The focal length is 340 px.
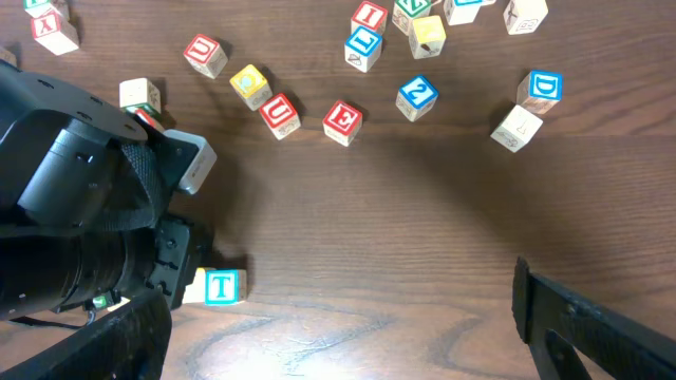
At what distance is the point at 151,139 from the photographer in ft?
0.846

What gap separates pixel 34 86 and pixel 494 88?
390mm

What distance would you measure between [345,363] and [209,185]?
0.737ft

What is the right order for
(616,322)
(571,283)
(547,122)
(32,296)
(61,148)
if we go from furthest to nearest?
(547,122) → (571,283) → (32,296) → (61,148) → (616,322)

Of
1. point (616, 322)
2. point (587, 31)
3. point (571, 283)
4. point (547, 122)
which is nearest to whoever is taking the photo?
point (616, 322)

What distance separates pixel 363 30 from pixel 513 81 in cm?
17.6

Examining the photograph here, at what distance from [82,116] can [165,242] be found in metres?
0.111

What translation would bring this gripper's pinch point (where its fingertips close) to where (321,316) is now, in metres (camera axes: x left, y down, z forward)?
(0.012, 0.087, 0.233)

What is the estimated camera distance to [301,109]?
0.382 meters

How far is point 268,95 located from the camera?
1.235ft

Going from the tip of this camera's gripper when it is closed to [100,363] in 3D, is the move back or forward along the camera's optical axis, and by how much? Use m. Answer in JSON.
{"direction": "back", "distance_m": 0.027}

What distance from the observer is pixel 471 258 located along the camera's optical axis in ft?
1.098

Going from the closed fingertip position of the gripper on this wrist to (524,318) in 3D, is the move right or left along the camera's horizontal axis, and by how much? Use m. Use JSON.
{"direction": "right", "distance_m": 0.051}

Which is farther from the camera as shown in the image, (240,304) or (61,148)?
(240,304)

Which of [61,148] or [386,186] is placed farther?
[386,186]

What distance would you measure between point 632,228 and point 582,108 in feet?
0.437

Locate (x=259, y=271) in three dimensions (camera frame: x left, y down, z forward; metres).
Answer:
(0.075, 0.083, 0.341)

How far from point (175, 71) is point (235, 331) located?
0.984 ft

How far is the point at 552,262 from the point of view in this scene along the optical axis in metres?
0.330

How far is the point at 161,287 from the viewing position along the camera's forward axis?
0.241 metres

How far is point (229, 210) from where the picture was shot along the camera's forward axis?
358 mm

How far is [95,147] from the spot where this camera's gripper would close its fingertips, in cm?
14.1

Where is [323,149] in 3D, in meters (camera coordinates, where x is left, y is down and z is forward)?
(0.012, -0.042, 0.369)

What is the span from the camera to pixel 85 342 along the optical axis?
6.6 centimetres

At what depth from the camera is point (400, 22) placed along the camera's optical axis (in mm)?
392

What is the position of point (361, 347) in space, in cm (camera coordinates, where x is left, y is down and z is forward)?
(-2.5, 14.9, 31.9)

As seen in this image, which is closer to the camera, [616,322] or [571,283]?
[616,322]
